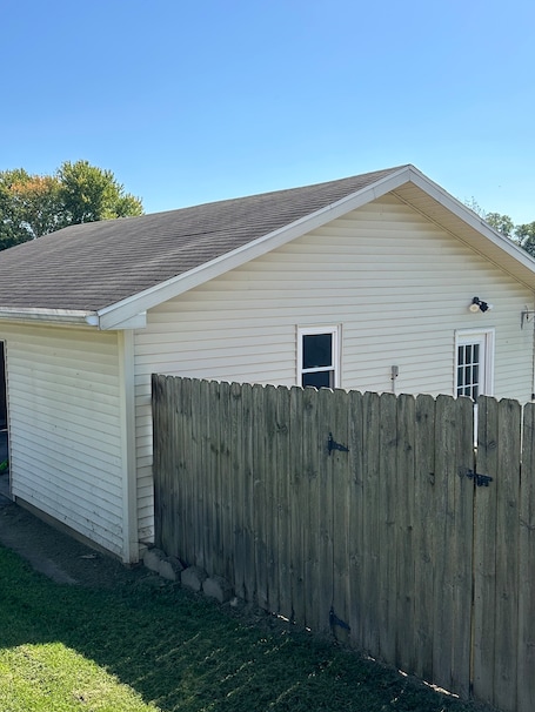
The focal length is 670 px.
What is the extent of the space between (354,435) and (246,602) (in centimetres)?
208

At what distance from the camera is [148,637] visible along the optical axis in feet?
17.2

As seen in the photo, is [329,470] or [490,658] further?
[329,470]

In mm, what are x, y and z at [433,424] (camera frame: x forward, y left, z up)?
(4295, -1051, -438)

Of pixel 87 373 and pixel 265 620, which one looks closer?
pixel 265 620

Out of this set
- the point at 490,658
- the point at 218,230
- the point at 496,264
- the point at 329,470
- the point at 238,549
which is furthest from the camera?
the point at 496,264

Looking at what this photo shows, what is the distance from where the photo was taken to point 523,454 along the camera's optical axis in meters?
3.78

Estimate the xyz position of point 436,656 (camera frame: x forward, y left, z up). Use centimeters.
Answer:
(432, -109, -193)

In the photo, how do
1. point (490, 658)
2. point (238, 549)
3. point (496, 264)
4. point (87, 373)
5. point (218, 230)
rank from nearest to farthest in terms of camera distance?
point (490, 658)
point (238, 549)
point (87, 373)
point (218, 230)
point (496, 264)

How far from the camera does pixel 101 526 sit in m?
7.38

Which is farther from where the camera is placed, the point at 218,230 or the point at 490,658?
the point at 218,230

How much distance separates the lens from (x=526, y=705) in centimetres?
384

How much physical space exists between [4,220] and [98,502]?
140 feet

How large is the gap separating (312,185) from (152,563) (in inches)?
270

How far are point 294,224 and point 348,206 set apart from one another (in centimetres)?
106

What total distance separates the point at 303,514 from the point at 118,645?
177cm

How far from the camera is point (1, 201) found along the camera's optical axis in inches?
1871

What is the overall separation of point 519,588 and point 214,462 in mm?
2999

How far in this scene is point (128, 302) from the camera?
6231 millimetres

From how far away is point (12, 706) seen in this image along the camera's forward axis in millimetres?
4192

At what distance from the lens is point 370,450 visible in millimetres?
4690

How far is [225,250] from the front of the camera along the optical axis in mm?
7188

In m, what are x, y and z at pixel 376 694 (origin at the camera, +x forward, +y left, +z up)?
(4.32, -0.70, -2.19)
